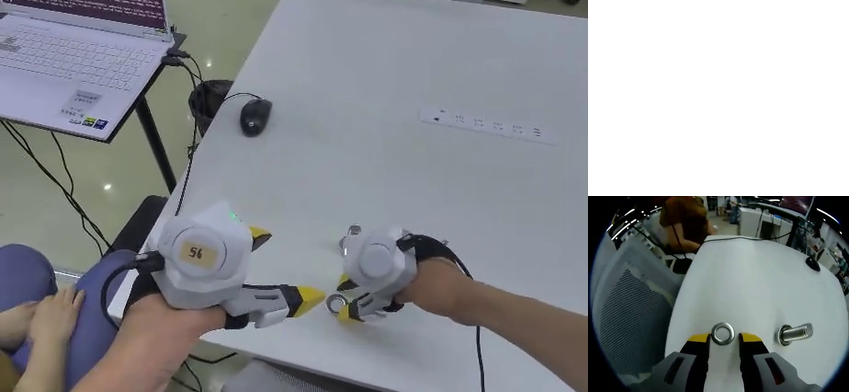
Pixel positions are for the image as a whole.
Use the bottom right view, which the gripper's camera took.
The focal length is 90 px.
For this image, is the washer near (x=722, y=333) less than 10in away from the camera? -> Yes.
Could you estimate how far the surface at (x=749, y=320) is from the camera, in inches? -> Around 5.1in.
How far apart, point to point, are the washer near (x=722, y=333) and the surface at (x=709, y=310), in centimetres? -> Looks like 4.3cm.
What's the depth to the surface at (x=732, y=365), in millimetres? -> About 96mm from the camera.
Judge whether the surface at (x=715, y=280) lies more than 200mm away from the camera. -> No.
